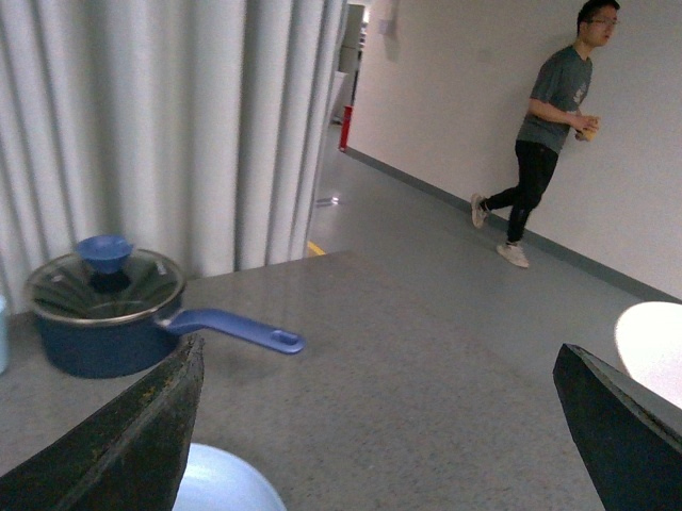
Roughly how far is the spot at <15, 200> from the blue lidded saucepan at <106, 310> in the actual scene?
a) 10.7 centimeters
b) 18.1 centimeters
c) 6.3 centimeters
d) 30.6 centimeters
b
Could you figure out which of the spot at <69, 460> and the blue lidded saucepan at <106, 310> is farther away?
a) the spot at <69, 460>
b) the blue lidded saucepan at <106, 310>
b
Give me the depth of the spot at <164, 231>.
a) 30.1 centimeters
b) 64.3 centimeters
c) 137.1 centimeters
d) 14.1 centimeters
b
Depth of the spot at <116, 233> from the viewer?
a) 105.3 centimeters
b) 62.9 centimeters
c) 176.3 centimeters
b
what depth is the spot at <312, 104> at
a) 33.8 centimeters
b) 16.5 centimeters
c) 69.0 centimeters
c
